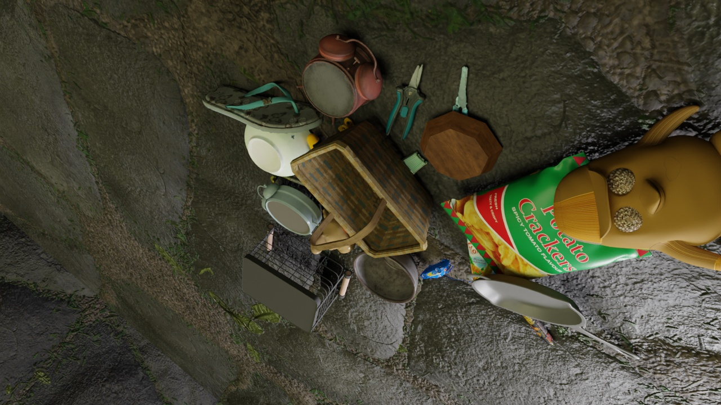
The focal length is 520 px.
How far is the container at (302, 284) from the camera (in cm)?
124.6
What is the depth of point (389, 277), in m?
1.044
